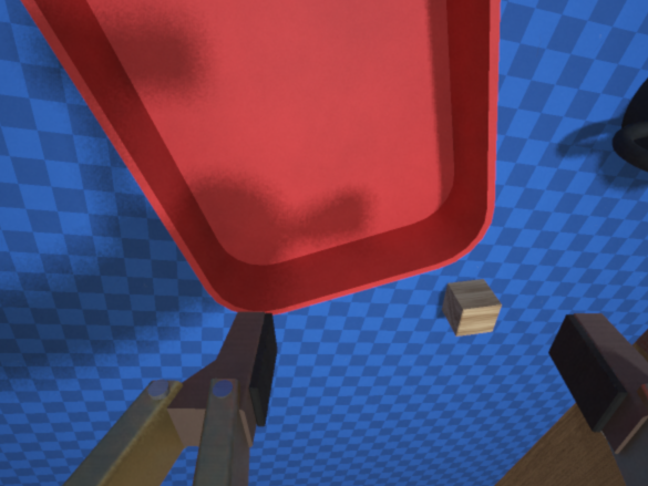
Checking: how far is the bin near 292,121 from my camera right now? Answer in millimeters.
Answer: 225 mm
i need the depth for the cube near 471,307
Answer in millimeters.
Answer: 305 mm
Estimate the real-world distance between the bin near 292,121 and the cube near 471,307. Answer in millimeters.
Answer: 200 mm
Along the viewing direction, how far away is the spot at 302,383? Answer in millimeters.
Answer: 386 mm
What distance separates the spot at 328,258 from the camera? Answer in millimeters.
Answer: 276 mm
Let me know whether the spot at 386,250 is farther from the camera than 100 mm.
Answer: Yep
